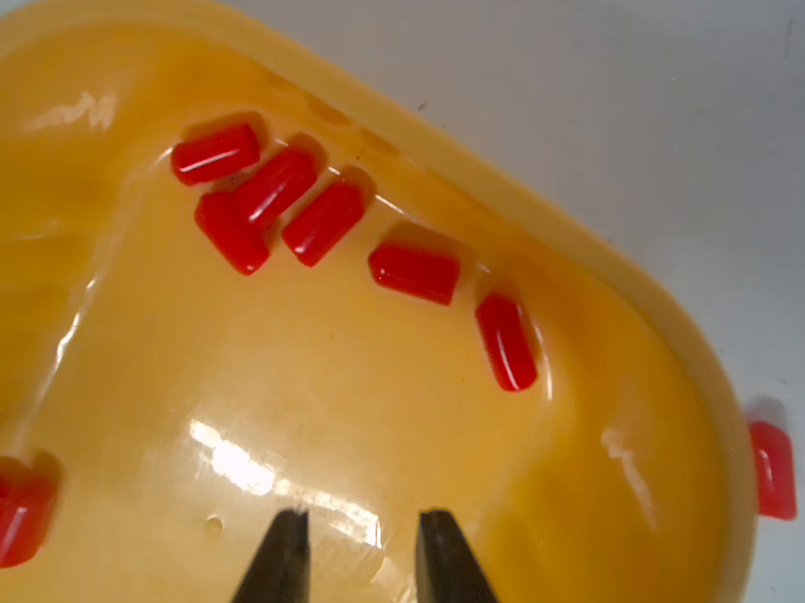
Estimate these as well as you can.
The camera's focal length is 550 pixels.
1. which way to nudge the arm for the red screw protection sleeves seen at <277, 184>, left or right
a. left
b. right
a
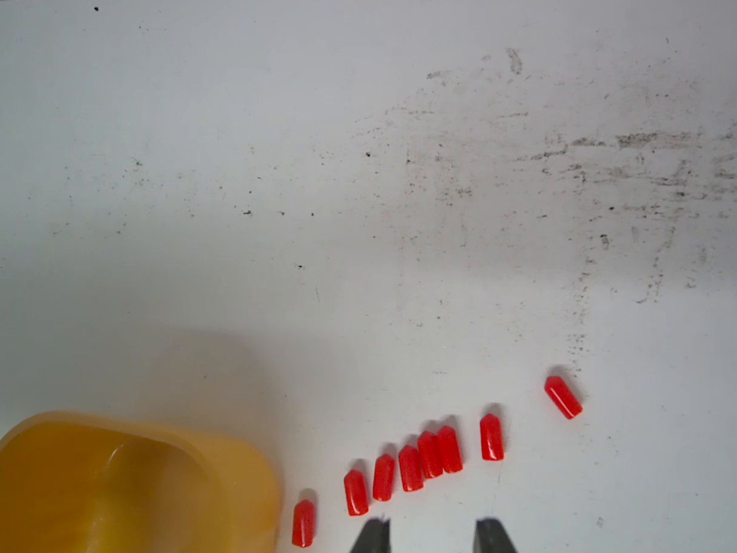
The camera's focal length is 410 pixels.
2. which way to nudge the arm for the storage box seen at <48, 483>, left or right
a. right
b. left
b
